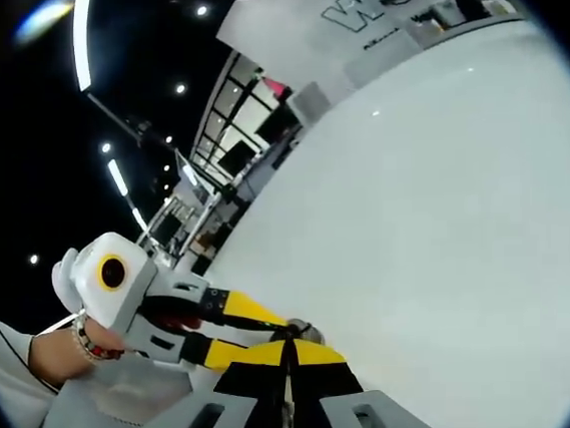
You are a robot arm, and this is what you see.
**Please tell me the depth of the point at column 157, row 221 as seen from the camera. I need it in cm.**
424.1 centimetres.

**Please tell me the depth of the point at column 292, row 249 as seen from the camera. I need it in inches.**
10.4 inches.

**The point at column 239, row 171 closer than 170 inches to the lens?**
Yes.

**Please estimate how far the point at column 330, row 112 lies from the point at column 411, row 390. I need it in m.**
1.099 metres.

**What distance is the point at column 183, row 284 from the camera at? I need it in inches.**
6.3 inches.

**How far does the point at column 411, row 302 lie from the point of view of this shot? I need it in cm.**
9.8 centimetres.

